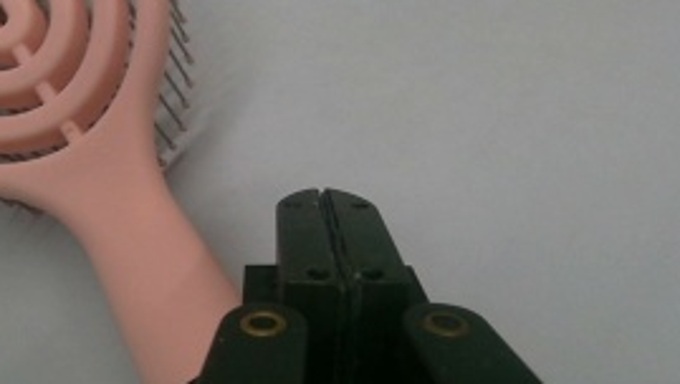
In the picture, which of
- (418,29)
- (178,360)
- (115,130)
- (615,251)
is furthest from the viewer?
(418,29)

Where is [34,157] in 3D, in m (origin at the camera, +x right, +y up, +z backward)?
(-0.061, 0.007, -0.103)

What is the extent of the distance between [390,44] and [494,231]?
5.6cm

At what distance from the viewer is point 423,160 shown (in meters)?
0.138

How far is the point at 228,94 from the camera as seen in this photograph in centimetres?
14.0

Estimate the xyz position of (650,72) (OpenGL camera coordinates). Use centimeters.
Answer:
(7.9, 3.1, -15.4)

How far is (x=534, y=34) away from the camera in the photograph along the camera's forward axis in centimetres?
15.6

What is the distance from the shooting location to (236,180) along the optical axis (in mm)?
130

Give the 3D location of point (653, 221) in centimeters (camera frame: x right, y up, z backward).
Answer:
(7.1, -0.7, -13.7)

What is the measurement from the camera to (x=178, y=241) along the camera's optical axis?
8.9 cm

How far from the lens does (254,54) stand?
5.72 inches

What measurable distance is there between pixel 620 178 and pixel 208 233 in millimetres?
99

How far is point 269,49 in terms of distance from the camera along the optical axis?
0.147 meters

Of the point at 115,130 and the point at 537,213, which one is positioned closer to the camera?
the point at 115,130

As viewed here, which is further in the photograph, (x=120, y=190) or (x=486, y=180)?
(x=486, y=180)

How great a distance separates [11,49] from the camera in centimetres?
10.3

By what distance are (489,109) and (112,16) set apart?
93mm

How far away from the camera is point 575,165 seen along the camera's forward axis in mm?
141

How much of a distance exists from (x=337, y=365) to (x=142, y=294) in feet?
0.109

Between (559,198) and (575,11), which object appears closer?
(559,198)

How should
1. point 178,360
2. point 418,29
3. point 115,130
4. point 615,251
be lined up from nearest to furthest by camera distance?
point 178,360 < point 115,130 < point 615,251 < point 418,29

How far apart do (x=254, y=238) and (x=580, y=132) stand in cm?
8.5

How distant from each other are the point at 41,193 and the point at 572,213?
11.6 centimetres
